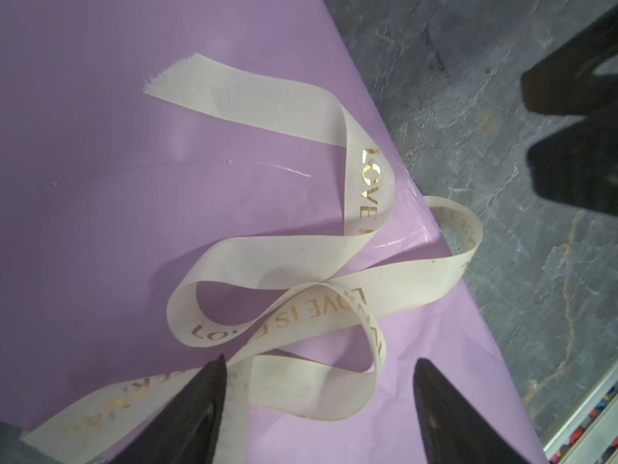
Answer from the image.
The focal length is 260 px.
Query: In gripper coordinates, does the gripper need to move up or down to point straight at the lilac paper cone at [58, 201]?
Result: up
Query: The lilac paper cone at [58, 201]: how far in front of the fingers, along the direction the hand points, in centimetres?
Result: 5 cm
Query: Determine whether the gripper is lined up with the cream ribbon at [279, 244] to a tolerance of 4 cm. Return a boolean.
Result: true
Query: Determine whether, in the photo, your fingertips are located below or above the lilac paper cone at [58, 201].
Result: below
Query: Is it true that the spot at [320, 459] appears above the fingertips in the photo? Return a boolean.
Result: false
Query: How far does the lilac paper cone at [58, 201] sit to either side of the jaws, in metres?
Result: 0.12 m left
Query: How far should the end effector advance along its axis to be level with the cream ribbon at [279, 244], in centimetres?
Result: 5 cm
